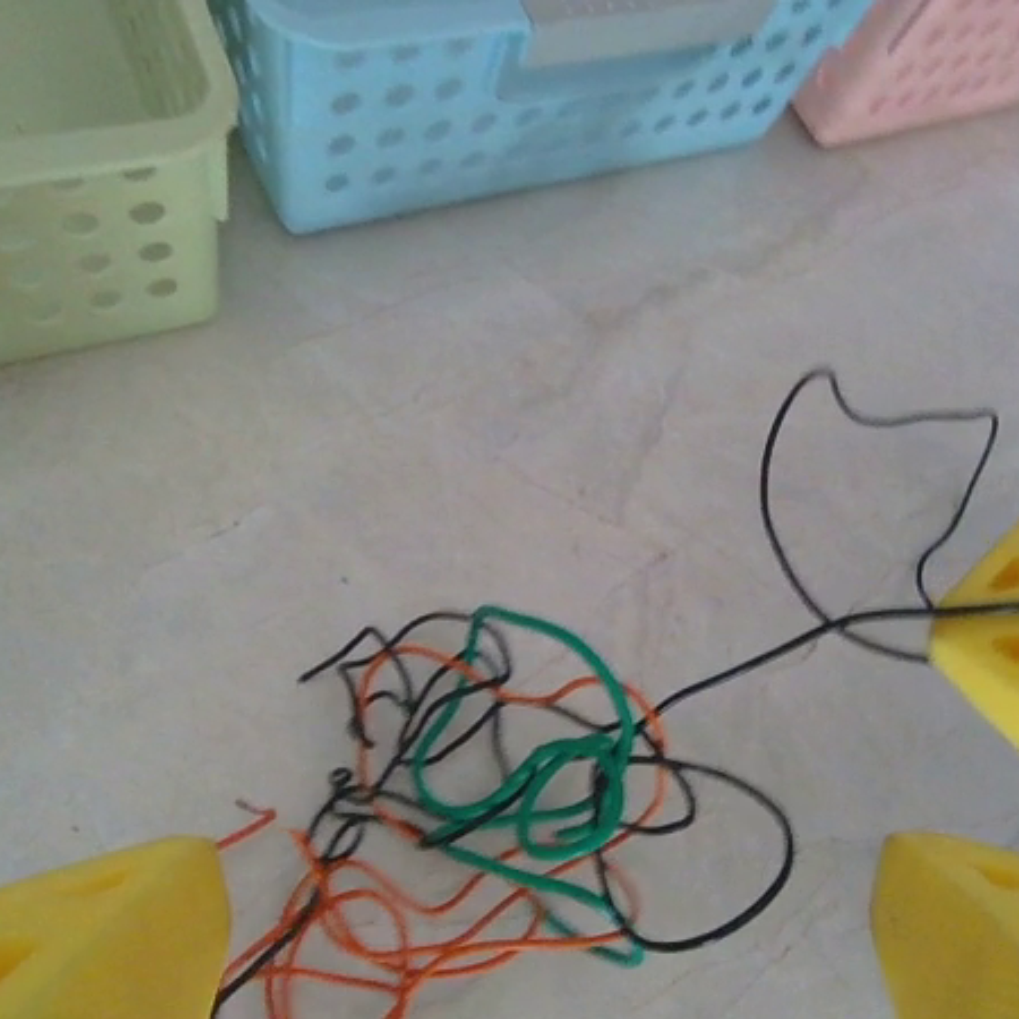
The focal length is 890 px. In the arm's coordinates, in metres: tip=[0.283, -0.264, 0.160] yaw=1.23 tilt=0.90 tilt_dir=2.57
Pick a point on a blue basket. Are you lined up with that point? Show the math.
Blue basket: pixel (386, 107)
Where the gripper would land if lowered straight down: (391, 916)
Offset right in the image ~ -0.021 m
Offset up in the image ~ 0.197 m
Image right, in the arm's axes = (cos(yaw), sin(yaw)) = (cos(1.23), sin(1.23)) = (0.334, 0.942)
Image up, in the arm's axes = (-sin(yaw), cos(yaw)) = (-0.942, 0.334)
Move = offset right * image right + offset up * image up = -0.021 * (0.334, 0.942) + 0.197 * (-0.942, 0.334) = (-0.193, 0.046) m
Target = tip + move = (0.283, -0.264) + (-0.193, 0.046) = (0.090, -0.218) m
Distance to move = sqrt((-0.193)**2 + 0.046**2) = 0.198 m
Lined up (within 0.02 m)? 0.198 >= 0.02, so no
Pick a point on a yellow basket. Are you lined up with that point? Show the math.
Yellow basket: pixel (28, 157)
Where the gripper would land if lowered straight down: (391, 916)
Offset right in the image ~ -0.088 m
Offset up in the image ~ 0.132 m
Image right, in the arm's axes = (cos(yaw), sin(yaw)) = (cos(1.23), sin(1.23)) = (0.334, 0.942)
Image up, in the arm's axes = (-sin(yaw), cos(yaw)) = (-0.942, 0.334)
Move = offset right * image right + offset up * image up = -0.088 * (0.334, 0.942) + 0.132 * (-0.942, 0.334) = (-0.154, -0.039) m
Target = tip + move = (0.283, -0.264) + (-0.154, -0.039) = (0.129, -0.303) m
Distance to move = sqrt((-0.154)**2 + (-0.039)**2) = 0.159 m
Lined up (within 0.02 m)? 0.159 >= 0.02, so no
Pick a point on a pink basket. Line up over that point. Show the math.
Pink basket: pixel (925, 62)
Where the gripper would land if lowered straight down: (391, 916)
Offset right in the image ~ 0.166 m
Offset up in the image ~ 0.282 m
Image right, in the arm's axes = (cos(yaw), sin(yaw)) = (cos(1.23), sin(1.23)) = (0.334, 0.942)
Image up, in the arm's axes = (-sin(yaw), cos(yaw)) = (-0.942, 0.334)
Move = offset right * image right + offset up * image up = 0.166 * (0.334, 0.942) + 0.282 * (-0.942, 0.334) = (-0.210, 0.251) m
Target = tip + move = (0.283, -0.264) + (-0.210, 0.251) = (0.073, -0.013) m
Distance to move = sqrt((-0.210)**2 + 0.251**2) = 0.327 m
Lined up before the move (within 0.02 m)? 0.327 >= 0.02, so no
